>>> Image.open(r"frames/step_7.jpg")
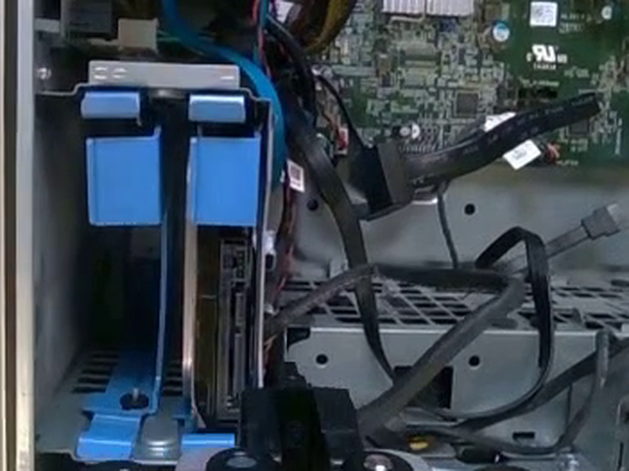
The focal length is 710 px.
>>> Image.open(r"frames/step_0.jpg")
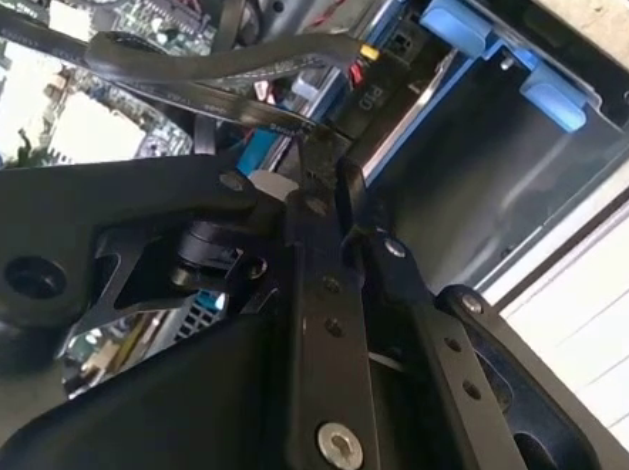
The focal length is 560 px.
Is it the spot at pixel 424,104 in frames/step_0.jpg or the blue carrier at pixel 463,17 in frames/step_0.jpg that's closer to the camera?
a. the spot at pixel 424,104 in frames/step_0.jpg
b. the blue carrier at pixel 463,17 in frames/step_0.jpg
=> b
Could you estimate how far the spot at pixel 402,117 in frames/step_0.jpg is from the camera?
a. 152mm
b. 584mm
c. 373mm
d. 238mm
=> a
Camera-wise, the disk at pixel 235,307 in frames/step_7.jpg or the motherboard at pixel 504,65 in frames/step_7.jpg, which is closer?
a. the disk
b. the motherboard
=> a
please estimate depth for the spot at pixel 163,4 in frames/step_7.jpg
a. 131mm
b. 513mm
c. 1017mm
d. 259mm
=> d
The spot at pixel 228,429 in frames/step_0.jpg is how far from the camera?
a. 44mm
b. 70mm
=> b
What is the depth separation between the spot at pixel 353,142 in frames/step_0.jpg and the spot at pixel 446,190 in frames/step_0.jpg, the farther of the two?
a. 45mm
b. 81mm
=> b
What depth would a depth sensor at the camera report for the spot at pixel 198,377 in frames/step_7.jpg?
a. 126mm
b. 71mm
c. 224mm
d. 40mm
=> c
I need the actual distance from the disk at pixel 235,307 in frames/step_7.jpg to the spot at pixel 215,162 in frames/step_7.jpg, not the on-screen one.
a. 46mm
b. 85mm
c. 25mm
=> a
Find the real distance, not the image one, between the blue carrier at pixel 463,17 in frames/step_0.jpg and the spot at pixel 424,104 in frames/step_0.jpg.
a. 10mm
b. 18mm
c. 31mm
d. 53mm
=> c
